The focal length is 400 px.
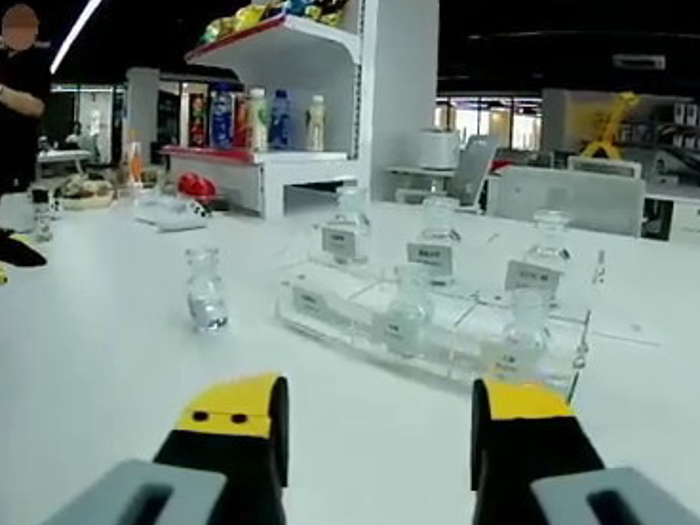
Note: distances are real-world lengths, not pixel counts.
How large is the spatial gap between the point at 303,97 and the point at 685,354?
1.27 meters

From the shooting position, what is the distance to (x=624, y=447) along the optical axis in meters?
0.23

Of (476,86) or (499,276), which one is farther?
(476,86)

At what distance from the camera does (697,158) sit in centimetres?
369.0

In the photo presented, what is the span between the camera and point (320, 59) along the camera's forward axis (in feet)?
3.82

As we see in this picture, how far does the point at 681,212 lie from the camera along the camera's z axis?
1.63 m

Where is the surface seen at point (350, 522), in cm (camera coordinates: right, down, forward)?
(-0.3, 16.0, 20.8)

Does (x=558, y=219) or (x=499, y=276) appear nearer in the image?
(x=558, y=219)

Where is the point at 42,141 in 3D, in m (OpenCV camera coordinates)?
(-5.065, -1.629, 4.881)

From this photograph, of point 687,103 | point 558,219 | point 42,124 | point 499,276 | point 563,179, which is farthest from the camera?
point 42,124

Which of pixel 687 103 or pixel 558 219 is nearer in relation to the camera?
pixel 558 219

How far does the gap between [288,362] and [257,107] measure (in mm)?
835

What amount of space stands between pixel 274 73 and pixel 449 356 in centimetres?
129.4

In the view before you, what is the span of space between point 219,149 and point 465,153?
1339 millimetres

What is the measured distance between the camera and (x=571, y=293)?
1.048ft

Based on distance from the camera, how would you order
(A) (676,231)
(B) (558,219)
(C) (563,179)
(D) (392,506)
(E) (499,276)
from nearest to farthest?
(D) (392,506)
(B) (558,219)
(E) (499,276)
(C) (563,179)
(A) (676,231)

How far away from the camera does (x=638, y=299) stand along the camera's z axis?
0.49 metres

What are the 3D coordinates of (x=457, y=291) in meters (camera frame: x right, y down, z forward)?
(0.102, 0.030, 0.374)

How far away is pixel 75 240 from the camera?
0.71 meters

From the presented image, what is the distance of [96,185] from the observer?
3.543ft

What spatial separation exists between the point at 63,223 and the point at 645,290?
49.71 inches

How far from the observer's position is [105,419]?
0.27m

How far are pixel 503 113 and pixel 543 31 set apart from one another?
1.31m
